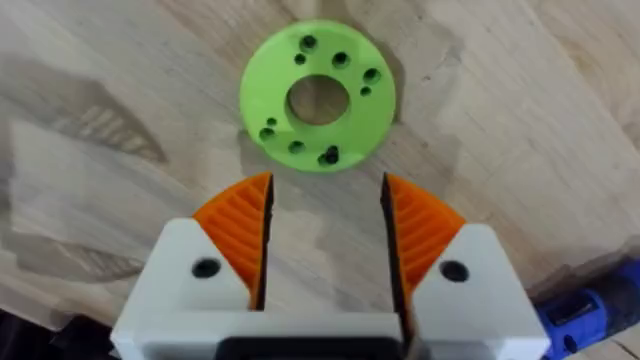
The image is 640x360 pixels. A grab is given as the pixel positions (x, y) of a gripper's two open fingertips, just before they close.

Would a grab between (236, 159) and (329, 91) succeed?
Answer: Yes

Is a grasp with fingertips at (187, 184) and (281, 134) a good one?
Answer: No

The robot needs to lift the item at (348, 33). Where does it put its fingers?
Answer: [[224, 95], [311, 97]]

